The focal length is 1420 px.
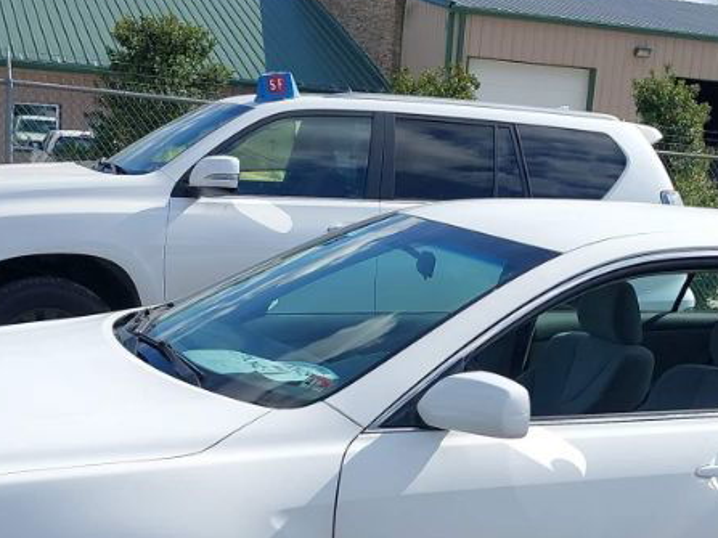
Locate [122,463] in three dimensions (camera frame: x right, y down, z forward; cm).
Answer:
(-54, 45, 328)

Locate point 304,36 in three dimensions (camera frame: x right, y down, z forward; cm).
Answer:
(-127, -550, 3461)

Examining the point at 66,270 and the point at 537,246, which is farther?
the point at 66,270

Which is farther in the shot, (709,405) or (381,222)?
(381,222)

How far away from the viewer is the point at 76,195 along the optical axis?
7758mm

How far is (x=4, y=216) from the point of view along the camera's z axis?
7.58 metres

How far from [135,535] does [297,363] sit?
80cm

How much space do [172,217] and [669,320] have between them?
4.11 metres

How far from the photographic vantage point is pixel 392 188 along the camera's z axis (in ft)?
26.6

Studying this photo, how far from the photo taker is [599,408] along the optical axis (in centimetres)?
379

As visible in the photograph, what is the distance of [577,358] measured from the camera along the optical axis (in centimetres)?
397

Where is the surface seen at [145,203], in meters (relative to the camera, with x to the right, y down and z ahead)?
(-1.14, -0.35, 7.79)

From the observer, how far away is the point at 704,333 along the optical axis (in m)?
4.13

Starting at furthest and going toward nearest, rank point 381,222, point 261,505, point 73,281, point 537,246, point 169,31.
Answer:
1. point 169,31
2. point 73,281
3. point 381,222
4. point 537,246
5. point 261,505

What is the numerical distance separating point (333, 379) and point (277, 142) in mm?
4547

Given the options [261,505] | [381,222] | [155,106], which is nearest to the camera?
[261,505]

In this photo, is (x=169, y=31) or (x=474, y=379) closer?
(x=474, y=379)

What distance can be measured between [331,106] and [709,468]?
4.76m

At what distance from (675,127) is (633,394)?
19.5m

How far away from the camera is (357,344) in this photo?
3798 millimetres

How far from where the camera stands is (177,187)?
7.86 metres

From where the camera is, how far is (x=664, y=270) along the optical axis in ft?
13.1

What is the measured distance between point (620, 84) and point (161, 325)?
28028 mm
